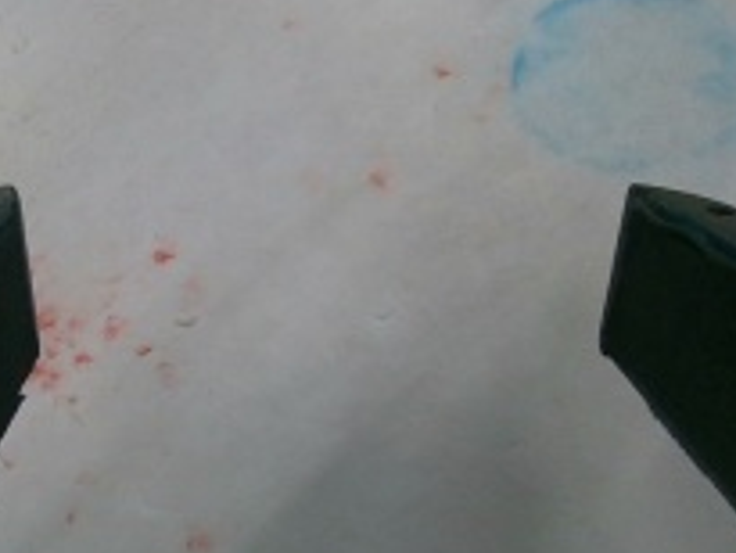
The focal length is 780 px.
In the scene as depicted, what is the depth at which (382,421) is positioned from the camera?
12.9cm

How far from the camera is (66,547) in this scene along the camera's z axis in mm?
128

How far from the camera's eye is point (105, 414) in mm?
140

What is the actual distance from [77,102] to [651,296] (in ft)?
0.47

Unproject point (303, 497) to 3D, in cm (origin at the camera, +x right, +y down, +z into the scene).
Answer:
(-1.1, 3.6, 12.6)

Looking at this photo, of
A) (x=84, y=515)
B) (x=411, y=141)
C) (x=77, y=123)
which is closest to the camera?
(x=84, y=515)

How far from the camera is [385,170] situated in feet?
0.51

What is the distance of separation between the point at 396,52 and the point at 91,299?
8.4cm

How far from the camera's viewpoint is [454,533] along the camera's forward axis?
11.9 cm

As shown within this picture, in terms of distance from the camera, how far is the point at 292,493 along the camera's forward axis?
126 millimetres

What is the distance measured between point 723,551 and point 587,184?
6.4 cm

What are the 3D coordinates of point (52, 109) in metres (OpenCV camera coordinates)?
(-0.078, -0.041, 0.185)

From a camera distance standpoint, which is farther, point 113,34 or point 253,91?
point 113,34

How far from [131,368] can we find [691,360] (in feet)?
0.32

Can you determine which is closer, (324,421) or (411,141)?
(324,421)

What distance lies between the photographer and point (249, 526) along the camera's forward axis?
125 mm

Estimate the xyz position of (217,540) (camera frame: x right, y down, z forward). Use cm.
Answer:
(-2.5, 4.3, 12.4)

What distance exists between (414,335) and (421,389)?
1.0 cm

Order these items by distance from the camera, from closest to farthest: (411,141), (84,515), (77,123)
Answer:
(84,515) → (411,141) → (77,123)

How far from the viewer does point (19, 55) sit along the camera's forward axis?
0.653ft

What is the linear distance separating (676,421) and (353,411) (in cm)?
5.4

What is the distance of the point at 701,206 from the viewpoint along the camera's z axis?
9.5 centimetres

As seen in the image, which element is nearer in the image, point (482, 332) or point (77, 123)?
point (482, 332)
